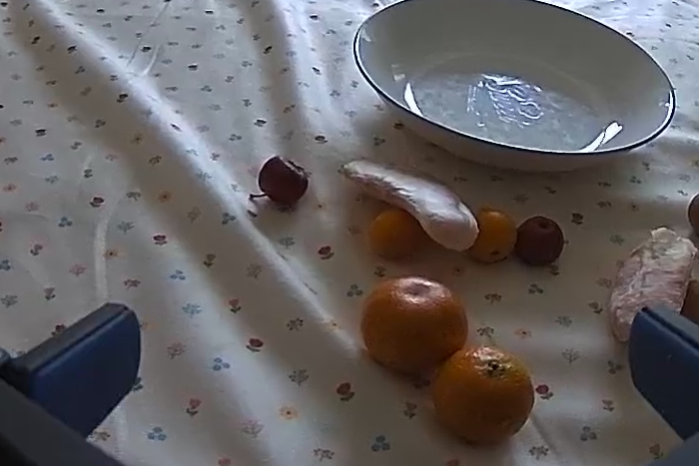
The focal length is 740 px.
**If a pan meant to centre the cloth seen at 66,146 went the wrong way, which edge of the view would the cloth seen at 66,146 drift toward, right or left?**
left

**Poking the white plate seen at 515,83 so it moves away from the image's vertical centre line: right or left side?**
left

